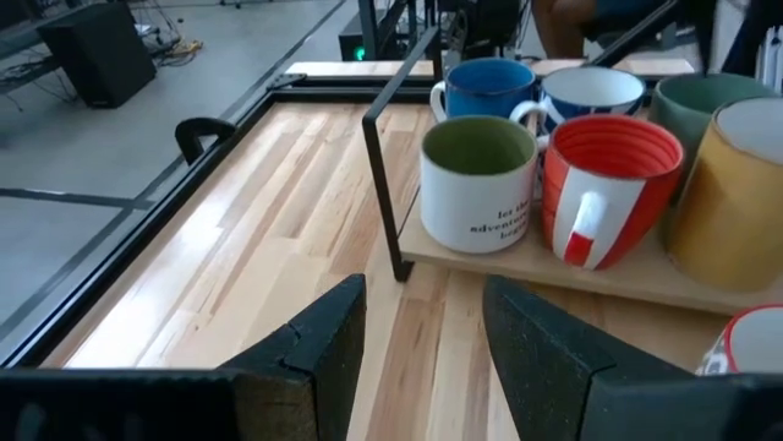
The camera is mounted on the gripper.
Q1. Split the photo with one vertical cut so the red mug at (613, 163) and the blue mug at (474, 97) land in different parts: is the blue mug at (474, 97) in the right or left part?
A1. Left

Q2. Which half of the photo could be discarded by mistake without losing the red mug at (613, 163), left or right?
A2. Left

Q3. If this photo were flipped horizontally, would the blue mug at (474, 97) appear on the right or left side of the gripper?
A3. Left

